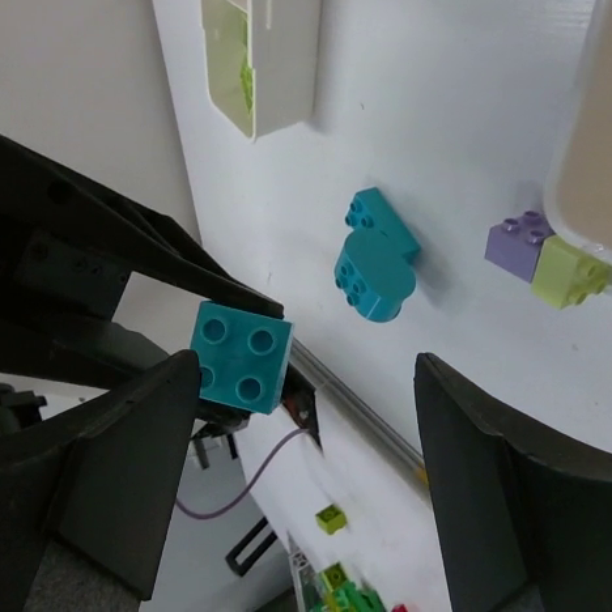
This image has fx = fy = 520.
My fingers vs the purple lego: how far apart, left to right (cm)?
10.2 cm right.
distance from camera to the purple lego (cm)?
26.1 cm.
